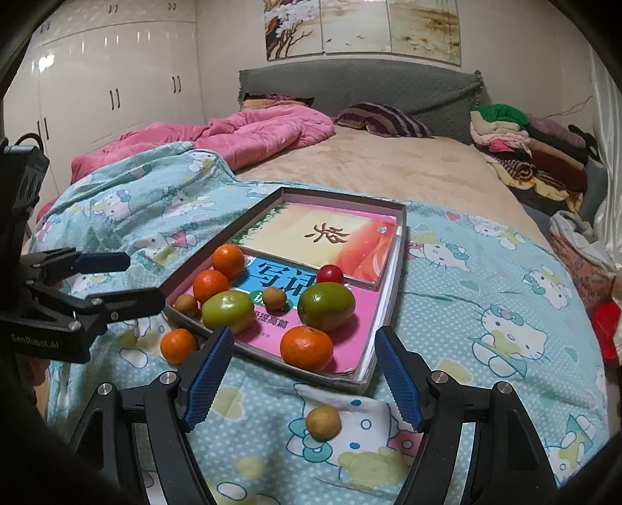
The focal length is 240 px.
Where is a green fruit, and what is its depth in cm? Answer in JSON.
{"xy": [327, 304], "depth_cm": 19.2}
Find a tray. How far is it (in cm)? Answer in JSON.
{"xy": [374, 304], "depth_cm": 23.8}
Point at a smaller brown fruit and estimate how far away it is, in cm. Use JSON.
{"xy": [322, 423], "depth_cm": 13.3}
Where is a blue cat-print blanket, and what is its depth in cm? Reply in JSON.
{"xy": [489, 305], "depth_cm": 21.3}
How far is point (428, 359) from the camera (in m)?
0.175
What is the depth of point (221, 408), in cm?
15.4
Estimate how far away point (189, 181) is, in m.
0.475
